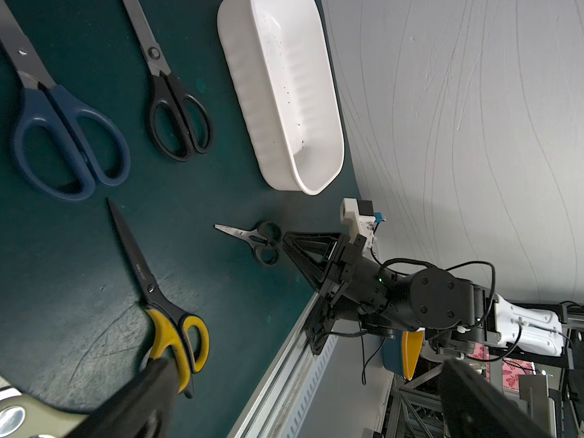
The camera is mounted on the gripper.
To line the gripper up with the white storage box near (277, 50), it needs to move 48 millimeters to the left.
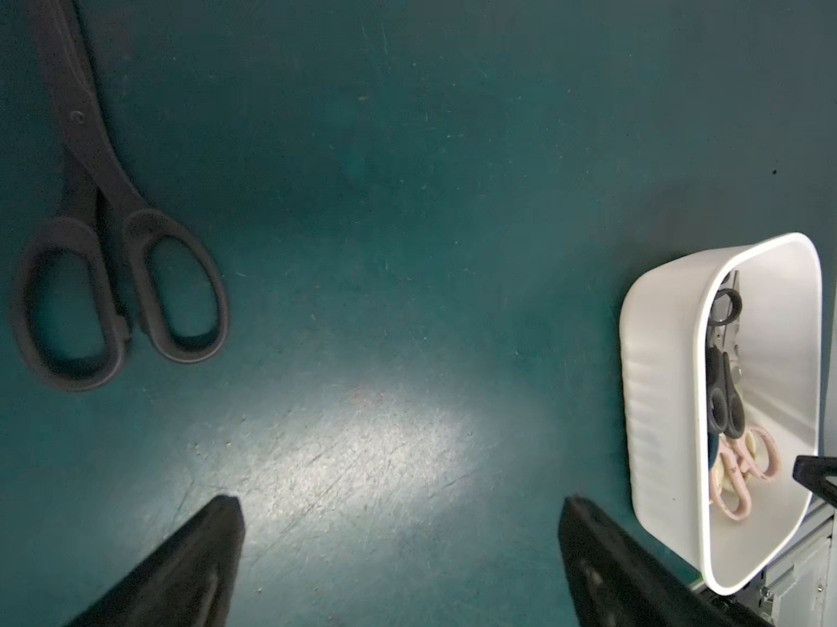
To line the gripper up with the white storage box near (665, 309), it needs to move 180 millimeters to the right.
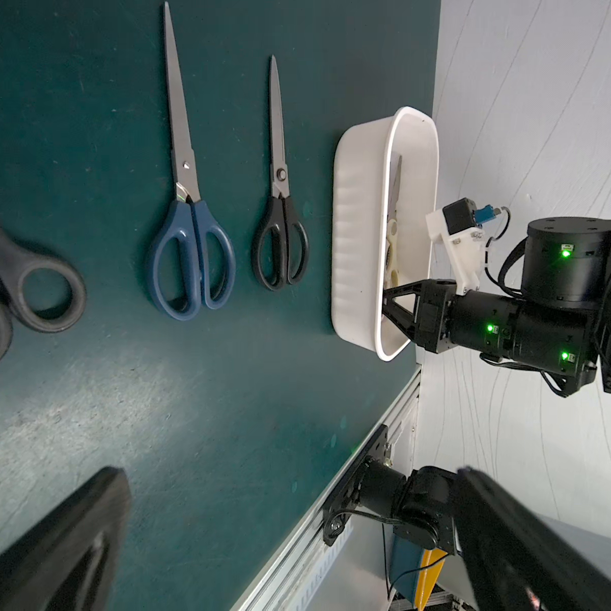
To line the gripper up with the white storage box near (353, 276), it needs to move 64 millimeters to the right.
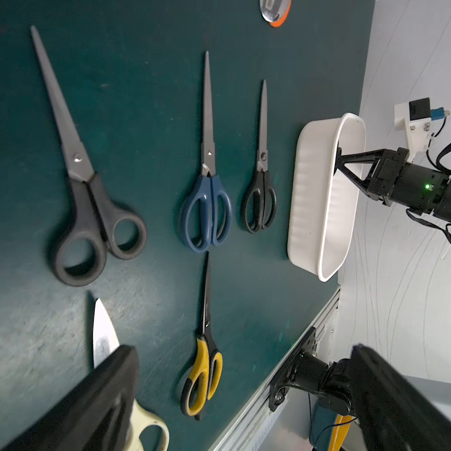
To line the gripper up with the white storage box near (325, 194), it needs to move 112 millimeters to the right.
